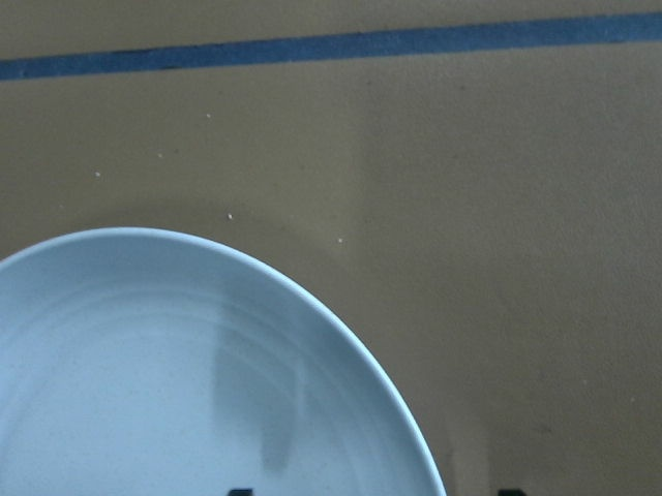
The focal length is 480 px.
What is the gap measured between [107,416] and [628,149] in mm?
215

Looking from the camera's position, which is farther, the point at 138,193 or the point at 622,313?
the point at 138,193

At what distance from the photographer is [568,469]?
0.158 metres

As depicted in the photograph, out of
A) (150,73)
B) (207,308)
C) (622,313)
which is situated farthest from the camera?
(150,73)

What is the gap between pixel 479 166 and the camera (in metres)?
0.171

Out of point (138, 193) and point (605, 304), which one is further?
point (138, 193)

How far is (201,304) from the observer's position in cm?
17.9

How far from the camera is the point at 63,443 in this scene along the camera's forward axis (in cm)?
18.9

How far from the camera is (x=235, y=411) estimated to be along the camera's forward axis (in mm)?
177

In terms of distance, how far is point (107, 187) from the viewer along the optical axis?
202mm

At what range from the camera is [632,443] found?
15.4 centimetres

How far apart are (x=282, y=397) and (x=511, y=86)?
0.455 ft

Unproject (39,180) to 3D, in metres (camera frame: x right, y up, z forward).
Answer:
(-0.128, 0.029, 0.210)

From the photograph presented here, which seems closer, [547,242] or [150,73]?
[547,242]

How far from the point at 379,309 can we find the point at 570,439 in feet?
0.249

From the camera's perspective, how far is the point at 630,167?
0.526 feet

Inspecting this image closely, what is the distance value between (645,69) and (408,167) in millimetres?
86

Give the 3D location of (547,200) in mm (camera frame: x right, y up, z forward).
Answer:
(74, 16, 165)

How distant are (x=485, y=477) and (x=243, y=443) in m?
0.086

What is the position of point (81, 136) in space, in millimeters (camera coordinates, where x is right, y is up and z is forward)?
(-109, 47, 207)

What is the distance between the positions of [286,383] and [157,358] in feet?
0.172

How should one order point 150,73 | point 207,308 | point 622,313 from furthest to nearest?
point 150,73
point 207,308
point 622,313

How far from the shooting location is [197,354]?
0.182m
